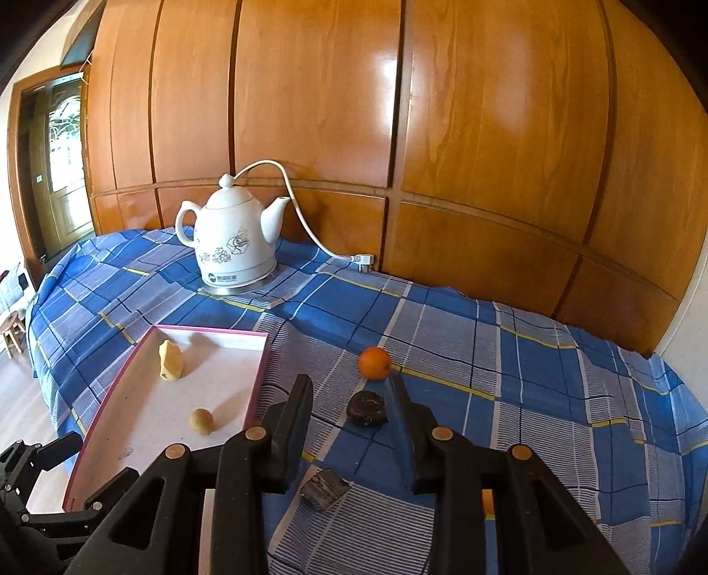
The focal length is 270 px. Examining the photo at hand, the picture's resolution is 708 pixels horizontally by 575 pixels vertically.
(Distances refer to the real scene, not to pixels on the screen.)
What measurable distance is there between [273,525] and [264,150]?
619 millimetres

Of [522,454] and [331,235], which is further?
[331,235]

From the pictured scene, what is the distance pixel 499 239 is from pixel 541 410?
298 millimetres

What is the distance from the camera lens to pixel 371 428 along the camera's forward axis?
26.7 cm

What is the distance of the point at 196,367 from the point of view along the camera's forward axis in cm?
30.3

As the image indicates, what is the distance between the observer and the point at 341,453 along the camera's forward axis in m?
0.241

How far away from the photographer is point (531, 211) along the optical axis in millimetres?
369

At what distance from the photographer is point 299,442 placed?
0.264ft

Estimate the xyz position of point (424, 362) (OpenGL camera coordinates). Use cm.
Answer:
(10.1, -7.1, -34.5)

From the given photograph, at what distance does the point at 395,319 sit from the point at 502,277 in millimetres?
238

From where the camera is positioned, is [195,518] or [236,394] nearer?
[195,518]

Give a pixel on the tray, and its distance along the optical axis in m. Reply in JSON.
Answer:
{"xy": [259, 372], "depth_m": 0.276}

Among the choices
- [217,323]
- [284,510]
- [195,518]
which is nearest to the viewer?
[195,518]

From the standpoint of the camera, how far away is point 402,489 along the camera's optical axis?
211 mm

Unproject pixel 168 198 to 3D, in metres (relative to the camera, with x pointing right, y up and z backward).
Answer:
(-0.566, 0.350, -0.667)

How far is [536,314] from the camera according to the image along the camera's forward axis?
0.447m

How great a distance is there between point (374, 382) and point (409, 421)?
0.238 meters

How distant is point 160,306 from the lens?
40.1 centimetres

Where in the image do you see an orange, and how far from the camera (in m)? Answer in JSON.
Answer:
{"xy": [374, 363], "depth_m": 0.305}
